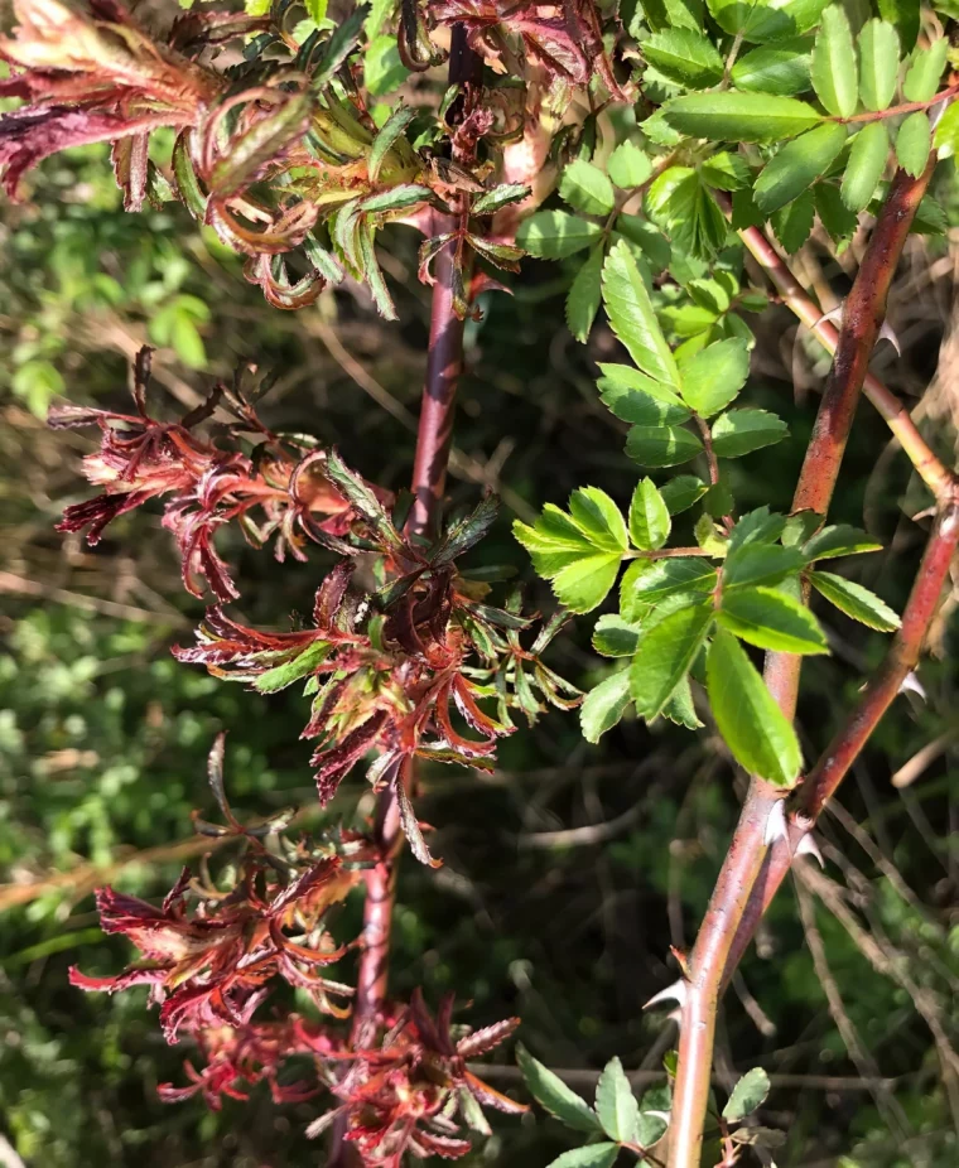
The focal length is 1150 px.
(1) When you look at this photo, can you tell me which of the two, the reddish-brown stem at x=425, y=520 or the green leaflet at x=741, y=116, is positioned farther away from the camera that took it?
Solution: The reddish-brown stem
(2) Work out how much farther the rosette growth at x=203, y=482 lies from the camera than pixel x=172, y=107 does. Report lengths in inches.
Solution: 1.2in
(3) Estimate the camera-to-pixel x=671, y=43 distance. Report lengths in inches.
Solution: 6.7in
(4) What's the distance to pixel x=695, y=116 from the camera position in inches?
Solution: 6.5in
